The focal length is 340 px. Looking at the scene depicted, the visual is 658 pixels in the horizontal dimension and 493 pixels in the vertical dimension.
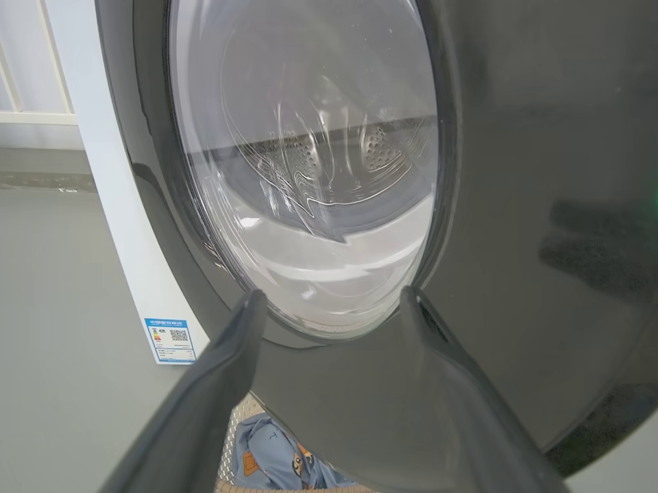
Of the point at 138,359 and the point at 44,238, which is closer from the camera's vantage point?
the point at 138,359

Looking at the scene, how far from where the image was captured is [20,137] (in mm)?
1255

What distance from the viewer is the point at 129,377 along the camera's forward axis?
0.60 m

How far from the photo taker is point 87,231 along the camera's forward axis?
98.4cm

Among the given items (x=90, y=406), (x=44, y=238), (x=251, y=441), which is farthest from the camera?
(x=44, y=238)

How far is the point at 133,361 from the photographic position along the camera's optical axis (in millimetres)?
625

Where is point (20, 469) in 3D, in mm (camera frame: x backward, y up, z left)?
(-463, -309, 426)

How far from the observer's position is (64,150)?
1.29m

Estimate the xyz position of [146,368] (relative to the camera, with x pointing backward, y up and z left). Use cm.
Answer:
(-61.4, -21.7, 32.3)

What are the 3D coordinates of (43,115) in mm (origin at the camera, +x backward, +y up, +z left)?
(-1158, 452, 982)

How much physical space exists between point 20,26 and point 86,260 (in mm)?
790

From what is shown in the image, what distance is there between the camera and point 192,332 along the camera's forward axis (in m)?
0.56

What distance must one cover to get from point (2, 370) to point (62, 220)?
0.56 meters

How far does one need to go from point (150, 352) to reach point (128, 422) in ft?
0.44

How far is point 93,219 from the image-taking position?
3.411 ft

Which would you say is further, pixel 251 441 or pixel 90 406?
pixel 90 406

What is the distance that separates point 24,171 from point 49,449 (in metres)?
1.07

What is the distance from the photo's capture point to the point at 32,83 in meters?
1.10

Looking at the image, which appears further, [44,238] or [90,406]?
[44,238]

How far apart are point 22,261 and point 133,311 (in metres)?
0.39

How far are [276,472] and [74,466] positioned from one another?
294mm

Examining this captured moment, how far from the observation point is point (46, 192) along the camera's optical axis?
3.849 feet

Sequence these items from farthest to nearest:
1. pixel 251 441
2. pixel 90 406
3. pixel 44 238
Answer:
pixel 44 238 → pixel 90 406 → pixel 251 441
